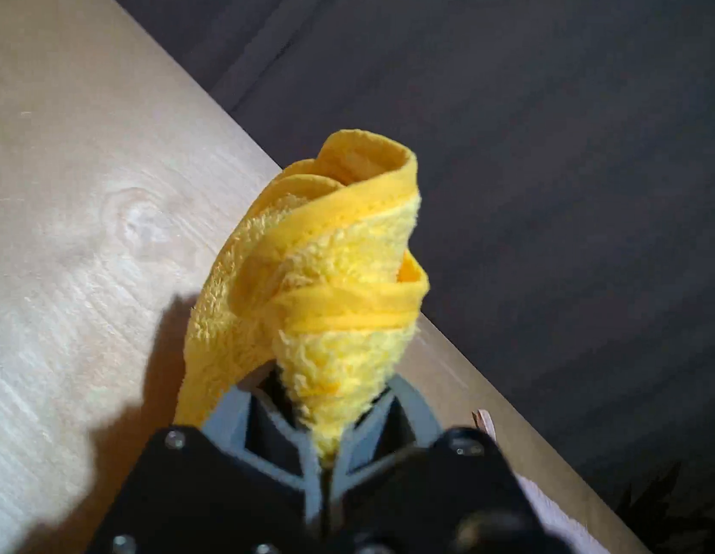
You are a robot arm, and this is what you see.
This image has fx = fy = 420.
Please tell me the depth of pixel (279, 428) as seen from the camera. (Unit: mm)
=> I'd estimate 90 mm.
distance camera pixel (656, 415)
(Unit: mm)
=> Its depth is about 1117 mm.
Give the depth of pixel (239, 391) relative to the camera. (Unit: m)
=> I'd say 0.099 m.
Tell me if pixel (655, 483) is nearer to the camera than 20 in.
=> no
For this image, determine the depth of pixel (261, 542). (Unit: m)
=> About 0.059 m.
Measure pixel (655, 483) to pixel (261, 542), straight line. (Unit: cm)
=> Straight line: 148.0 cm.
